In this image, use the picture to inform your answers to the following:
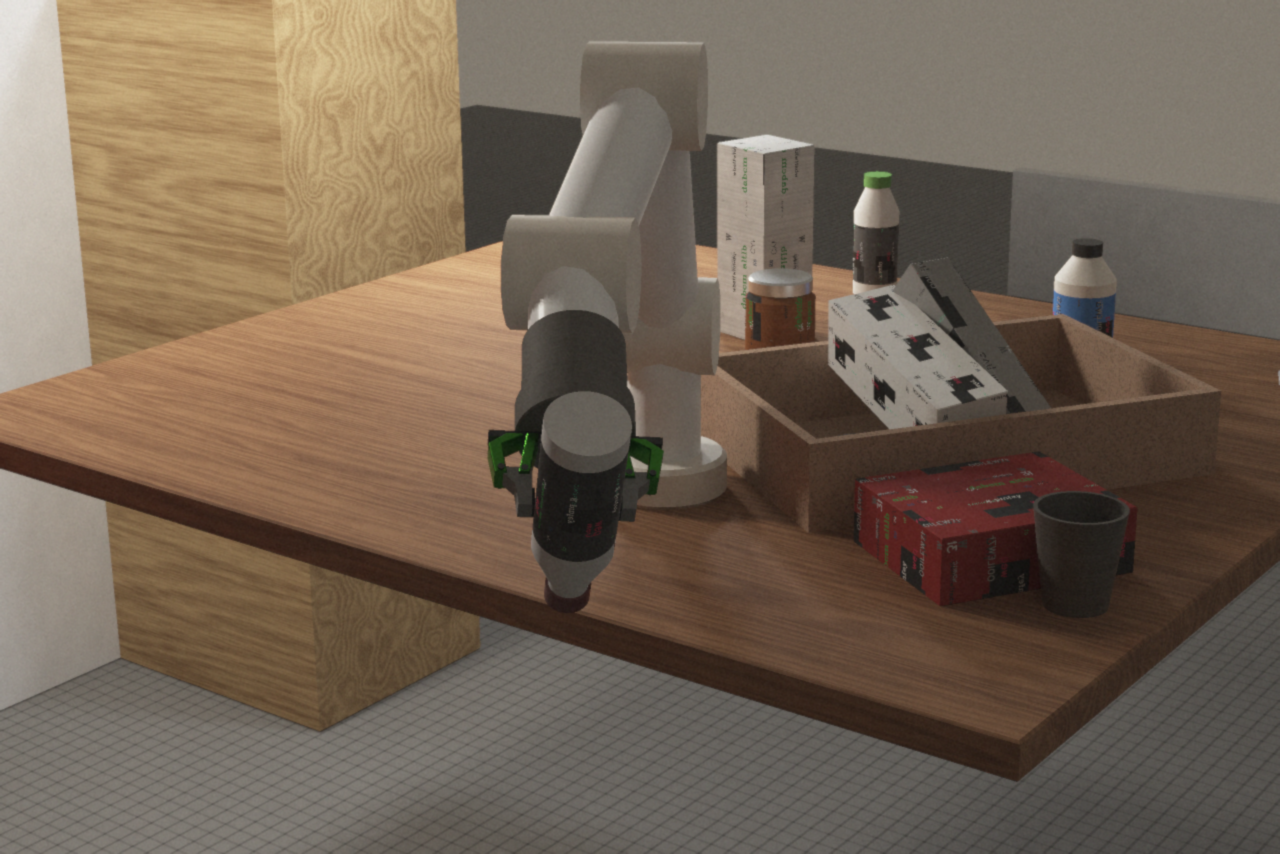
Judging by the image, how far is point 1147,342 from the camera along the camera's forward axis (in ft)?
7.17

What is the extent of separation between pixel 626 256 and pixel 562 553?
0.755 feet

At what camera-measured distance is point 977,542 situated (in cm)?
154.1

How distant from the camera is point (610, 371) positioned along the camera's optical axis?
136.4 centimetres

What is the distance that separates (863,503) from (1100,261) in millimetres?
570

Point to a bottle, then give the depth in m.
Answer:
(875, 235), 2.342 m

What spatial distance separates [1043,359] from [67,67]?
5.505 feet

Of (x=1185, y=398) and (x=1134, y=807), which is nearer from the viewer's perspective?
(x=1185, y=398)

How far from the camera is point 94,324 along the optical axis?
3.19 m

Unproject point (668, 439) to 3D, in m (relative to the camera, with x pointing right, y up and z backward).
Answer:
(0.024, -0.010, -1.740)

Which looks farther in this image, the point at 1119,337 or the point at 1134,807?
the point at 1134,807

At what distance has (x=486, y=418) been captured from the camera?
1.97 metres

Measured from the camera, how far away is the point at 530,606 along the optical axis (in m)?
1.57

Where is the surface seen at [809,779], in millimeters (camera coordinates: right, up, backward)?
(239, -497, -2974)

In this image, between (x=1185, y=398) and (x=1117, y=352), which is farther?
(x=1117, y=352)

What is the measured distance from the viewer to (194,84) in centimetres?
291.6

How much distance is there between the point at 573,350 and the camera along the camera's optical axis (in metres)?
1.36

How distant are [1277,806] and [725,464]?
1.46m
